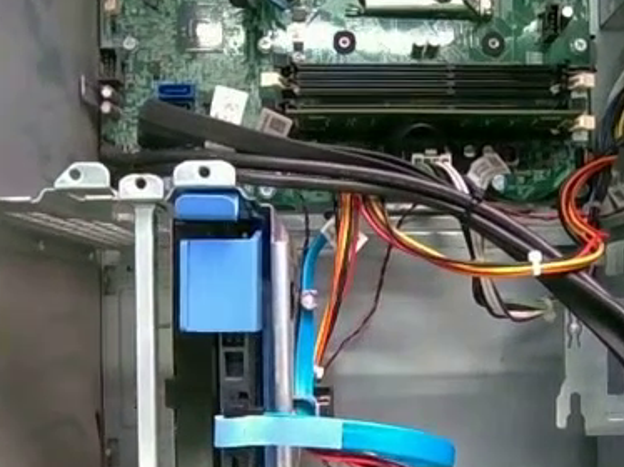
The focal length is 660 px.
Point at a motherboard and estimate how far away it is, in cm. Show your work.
Position in the image: (414, 30)
Endpoints: (100, 52), (589, 52)
Size in pixels = 589 - 100 = 489 px
Real size ≈ 24.0 cm
Depth = focal length × real size / size in pixels = 660 × 24.0 / 489 = 32.4 cm
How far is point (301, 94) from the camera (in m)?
0.316
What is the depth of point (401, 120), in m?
0.300
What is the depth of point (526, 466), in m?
0.346
